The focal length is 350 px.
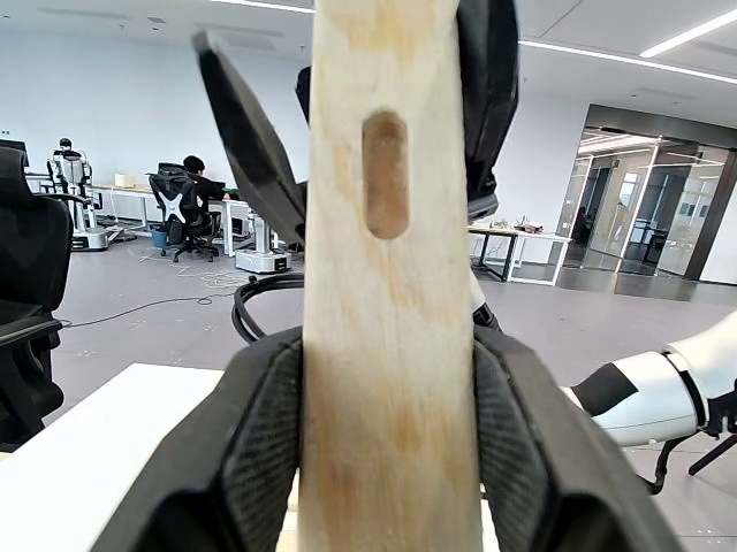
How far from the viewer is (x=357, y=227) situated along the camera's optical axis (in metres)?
0.083

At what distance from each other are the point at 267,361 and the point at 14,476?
22.97 inches

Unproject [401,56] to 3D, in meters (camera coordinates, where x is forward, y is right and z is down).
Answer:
(0.087, 0.005, -0.061)

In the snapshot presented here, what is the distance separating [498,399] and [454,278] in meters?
0.028

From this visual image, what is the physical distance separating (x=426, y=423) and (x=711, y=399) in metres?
0.339

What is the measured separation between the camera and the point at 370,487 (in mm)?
76

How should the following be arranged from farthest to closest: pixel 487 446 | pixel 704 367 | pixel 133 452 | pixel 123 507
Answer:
1. pixel 133 452
2. pixel 704 367
3. pixel 487 446
4. pixel 123 507

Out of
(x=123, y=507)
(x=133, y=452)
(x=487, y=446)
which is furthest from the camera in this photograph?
(x=133, y=452)

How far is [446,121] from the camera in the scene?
87 mm

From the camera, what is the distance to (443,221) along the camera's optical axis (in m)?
0.085

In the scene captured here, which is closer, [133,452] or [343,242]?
[343,242]

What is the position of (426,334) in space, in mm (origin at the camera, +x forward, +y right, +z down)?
(79, 10, 7)

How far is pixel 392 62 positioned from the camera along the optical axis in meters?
0.086

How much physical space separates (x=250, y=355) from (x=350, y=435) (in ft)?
0.092

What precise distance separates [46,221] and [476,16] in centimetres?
134.1

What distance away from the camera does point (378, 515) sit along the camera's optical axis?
0.247 ft

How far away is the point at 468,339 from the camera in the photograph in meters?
0.080

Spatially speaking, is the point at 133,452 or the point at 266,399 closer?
the point at 266,399

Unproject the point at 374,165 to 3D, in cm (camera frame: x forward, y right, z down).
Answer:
(8.5, -0.1, -3.4)

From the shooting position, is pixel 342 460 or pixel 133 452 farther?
pixel 133 452

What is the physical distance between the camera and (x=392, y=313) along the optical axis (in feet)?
0.265

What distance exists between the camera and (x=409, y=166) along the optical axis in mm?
84

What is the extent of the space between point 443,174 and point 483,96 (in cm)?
2.8
